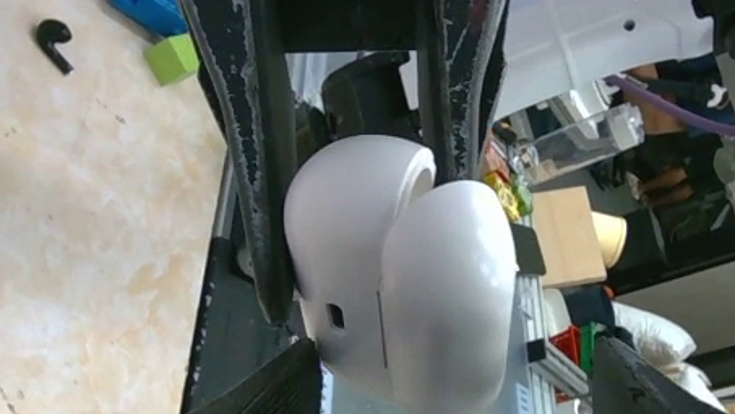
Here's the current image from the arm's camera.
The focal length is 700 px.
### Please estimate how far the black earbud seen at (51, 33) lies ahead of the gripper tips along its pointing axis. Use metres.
0.285

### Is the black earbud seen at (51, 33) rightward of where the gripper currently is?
No

